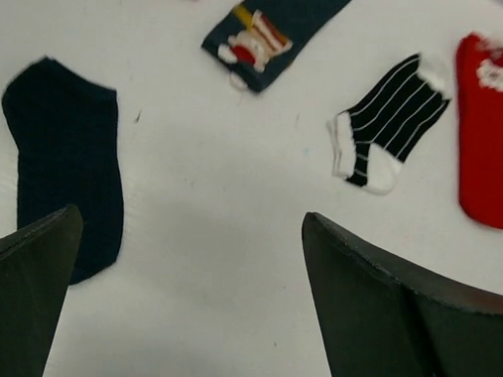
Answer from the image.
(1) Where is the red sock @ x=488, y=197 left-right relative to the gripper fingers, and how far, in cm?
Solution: Roughly 33.2 cm to the right.
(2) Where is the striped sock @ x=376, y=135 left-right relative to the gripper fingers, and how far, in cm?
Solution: Roughly 18.8 cm to the right.
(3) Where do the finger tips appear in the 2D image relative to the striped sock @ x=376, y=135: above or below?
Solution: The finger tips appear below the striped sock @ x=376, y=135 in the 2D image.
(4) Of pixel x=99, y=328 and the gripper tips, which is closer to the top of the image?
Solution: The gripper tips are nearer the top of the image than pixel x=99, y=328.
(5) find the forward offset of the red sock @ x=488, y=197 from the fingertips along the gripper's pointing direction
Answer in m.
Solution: 0.185 m more.
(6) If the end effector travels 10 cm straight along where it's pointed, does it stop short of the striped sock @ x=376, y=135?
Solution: yes
